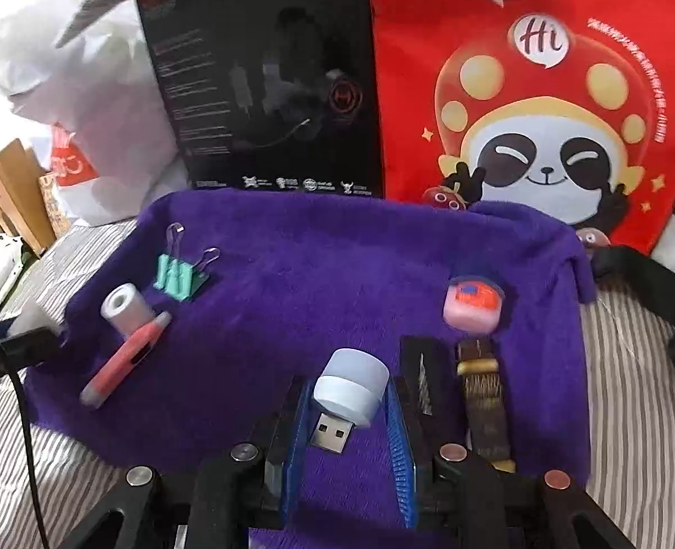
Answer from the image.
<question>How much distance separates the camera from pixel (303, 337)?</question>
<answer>20.2 cm</answer>
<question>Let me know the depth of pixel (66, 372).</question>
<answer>18.8 cm</answer>
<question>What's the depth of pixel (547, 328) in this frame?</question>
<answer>16.8 cm</answer>
